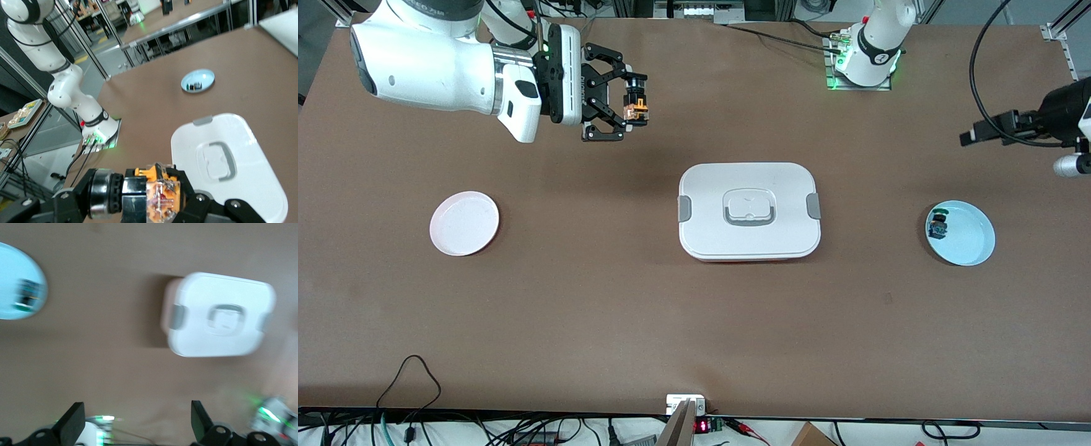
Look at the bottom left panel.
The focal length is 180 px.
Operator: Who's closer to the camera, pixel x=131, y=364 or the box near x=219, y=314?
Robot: the box near x=219, y=314
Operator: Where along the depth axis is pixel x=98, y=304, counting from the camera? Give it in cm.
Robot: 54.2 centimetres
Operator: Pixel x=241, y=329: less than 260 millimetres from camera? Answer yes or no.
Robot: no
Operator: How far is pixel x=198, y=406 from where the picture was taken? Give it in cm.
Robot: 13.6 centimetres
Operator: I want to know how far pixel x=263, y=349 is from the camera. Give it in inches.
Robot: 33.1 inches
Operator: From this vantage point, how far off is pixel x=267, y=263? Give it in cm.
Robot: 67.4 centimetres
